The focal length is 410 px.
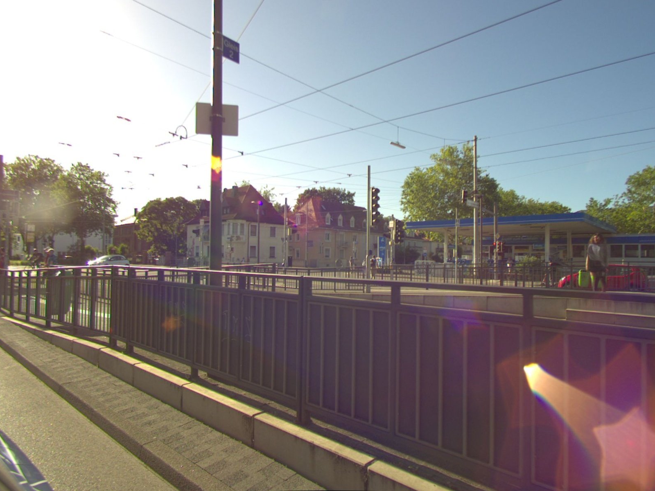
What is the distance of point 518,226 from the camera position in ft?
122

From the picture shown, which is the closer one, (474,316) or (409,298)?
(474,316)

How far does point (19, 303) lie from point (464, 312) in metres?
10.4

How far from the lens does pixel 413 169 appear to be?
65080 mm

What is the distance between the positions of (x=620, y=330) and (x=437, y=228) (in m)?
32.1

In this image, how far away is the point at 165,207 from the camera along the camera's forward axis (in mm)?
75402

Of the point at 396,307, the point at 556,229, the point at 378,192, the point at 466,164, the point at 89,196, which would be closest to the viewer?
the point at 396,307

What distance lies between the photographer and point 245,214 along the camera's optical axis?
65488 millimetres

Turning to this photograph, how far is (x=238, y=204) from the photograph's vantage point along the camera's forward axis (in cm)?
6678

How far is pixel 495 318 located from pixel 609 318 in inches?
97.1

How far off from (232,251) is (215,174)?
60.7m

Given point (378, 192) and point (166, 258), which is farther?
point (166, 258)

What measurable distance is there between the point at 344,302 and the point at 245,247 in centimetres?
5267

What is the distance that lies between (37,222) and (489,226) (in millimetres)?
83082

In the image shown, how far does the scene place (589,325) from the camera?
9.07m

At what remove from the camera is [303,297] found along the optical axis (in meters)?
15.3

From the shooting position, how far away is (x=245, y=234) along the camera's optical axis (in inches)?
2534

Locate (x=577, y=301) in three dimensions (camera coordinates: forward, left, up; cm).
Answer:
(998, -614, -133)

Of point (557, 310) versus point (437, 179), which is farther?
point (437, 179)

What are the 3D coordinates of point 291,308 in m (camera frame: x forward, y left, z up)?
(11.44, 1.01, -1.72)

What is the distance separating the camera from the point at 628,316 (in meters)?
9.18

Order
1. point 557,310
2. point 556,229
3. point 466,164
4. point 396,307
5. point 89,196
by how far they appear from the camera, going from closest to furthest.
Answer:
point 557,310 < point 396,307 < point 556,229 < point 466,164 < point 89,196

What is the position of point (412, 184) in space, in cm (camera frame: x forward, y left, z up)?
(5828, -1220, 847)
